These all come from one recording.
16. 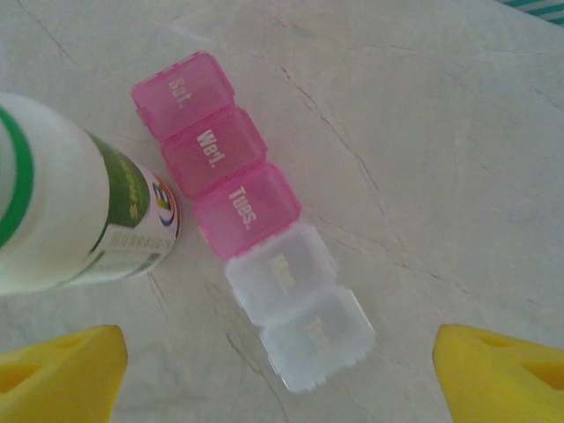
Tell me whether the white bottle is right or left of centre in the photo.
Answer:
left
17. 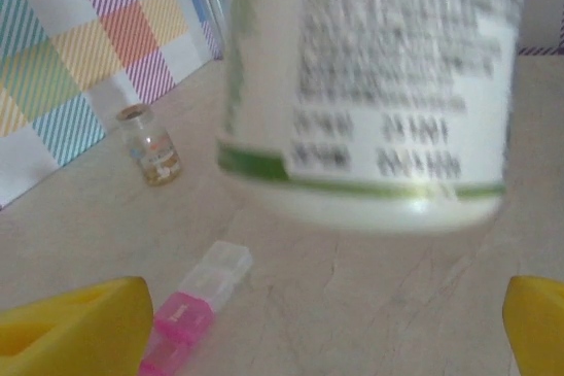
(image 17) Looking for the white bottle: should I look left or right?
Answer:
right
